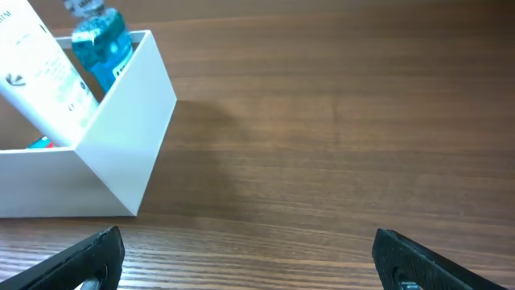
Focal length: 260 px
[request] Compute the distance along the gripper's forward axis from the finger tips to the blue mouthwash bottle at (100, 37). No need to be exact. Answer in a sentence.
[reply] The approach depth from the fingertips to the blue mouthwash bottle at (100, 37) is about 178 mm.
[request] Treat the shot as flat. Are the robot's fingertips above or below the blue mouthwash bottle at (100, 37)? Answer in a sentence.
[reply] The robot's fingertips appear below the blue mouthwash bottle at (100, 37) in the shot.
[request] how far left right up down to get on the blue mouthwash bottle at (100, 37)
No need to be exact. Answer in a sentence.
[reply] Pointing the fingers straight at the blue mouthwash bottle at (100, 37) calls for a shift of 140 mm left and 62 mm up.
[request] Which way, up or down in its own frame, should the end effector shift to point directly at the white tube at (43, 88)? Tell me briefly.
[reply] You'd move up.
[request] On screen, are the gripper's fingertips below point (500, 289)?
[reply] No.
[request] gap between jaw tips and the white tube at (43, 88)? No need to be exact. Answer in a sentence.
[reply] The gap from the gripper tips to the white tube at (43, 88) is around 189 mm.
